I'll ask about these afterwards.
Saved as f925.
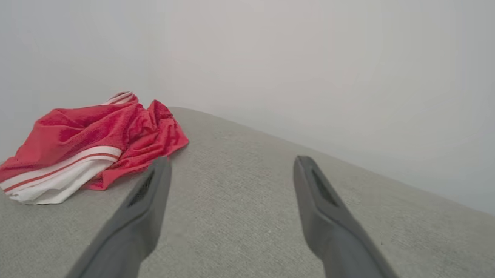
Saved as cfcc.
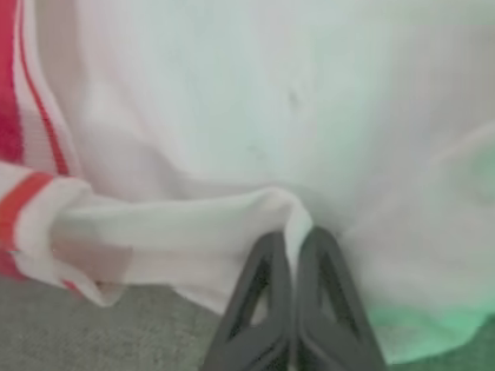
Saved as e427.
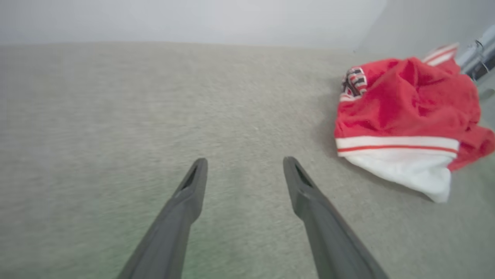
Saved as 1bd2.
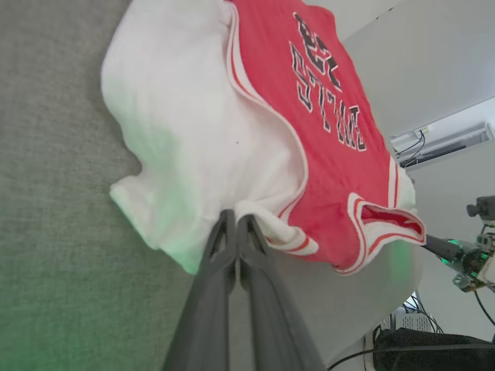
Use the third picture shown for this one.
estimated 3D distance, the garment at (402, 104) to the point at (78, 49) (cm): 35.4
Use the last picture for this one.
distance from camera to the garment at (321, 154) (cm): 22.5
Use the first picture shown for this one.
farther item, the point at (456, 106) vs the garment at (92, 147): point at (456, 106)
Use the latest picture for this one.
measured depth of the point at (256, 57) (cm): 18.8
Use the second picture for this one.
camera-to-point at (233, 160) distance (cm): 11.1
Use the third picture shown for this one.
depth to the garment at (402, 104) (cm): 16.8
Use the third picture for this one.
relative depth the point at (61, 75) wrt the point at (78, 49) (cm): -3.1
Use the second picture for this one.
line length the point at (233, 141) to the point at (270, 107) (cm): 1.0
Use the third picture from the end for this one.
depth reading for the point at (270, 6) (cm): 10.7
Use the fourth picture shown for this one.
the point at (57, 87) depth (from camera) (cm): 9.8
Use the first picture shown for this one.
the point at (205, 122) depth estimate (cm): 53.3
